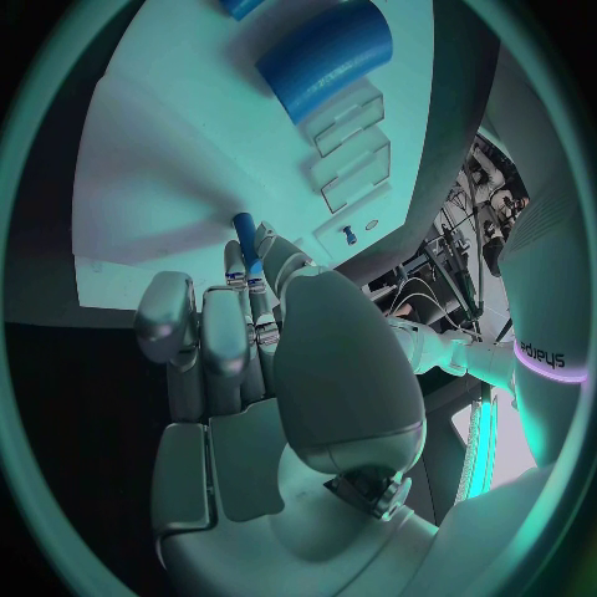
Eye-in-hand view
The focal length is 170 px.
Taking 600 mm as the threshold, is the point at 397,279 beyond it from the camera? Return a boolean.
True
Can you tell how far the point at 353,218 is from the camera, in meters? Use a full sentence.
Along the camera's viewing axis, the point at 353,218 is 0.201 m out.
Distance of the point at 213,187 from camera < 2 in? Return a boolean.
False
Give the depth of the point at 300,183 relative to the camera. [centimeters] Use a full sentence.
The point at 300,183 sits 13.6 cm from the camera.
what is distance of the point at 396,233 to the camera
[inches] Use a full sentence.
The distance between the lens and the point at 396,233 is 12.9 in.
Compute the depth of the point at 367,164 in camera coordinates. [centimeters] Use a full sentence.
Looking through the camera, the point at 367,164 is about 11.6 cm away.
